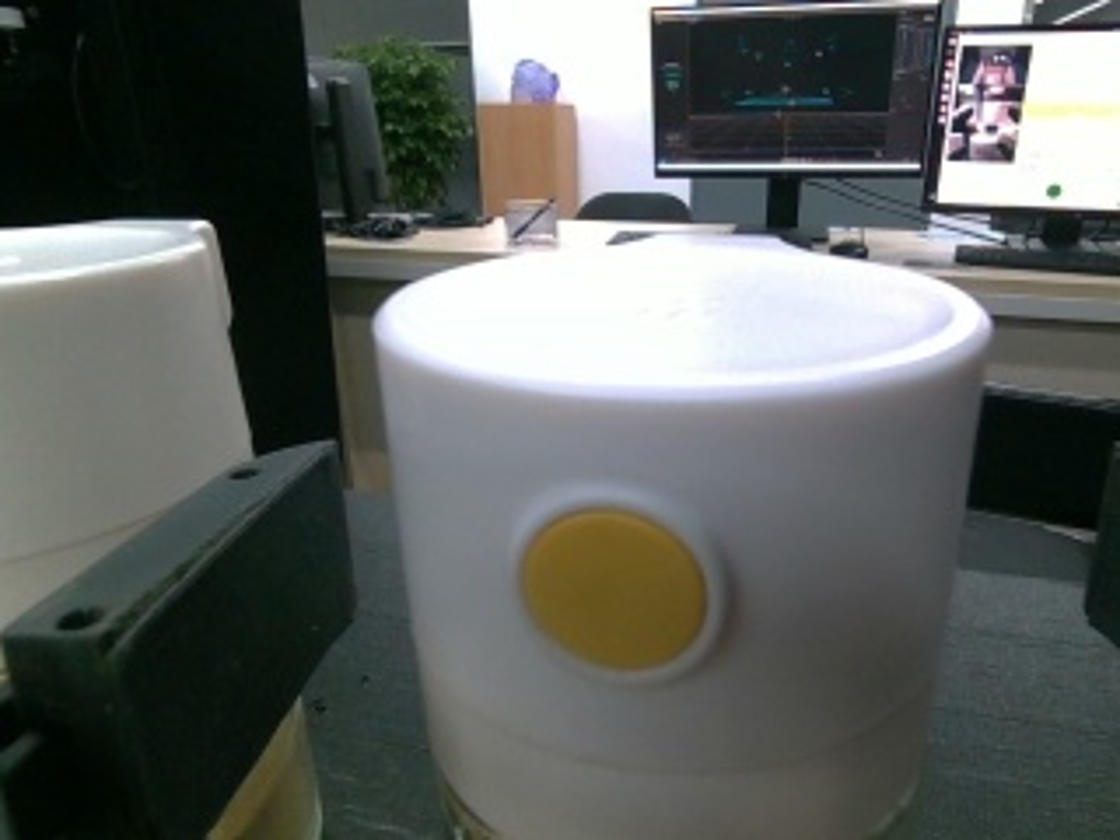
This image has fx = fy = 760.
> For a two-finger grasp, how wide is the yellow round button at (x=610, y=572) in inches?
0.5
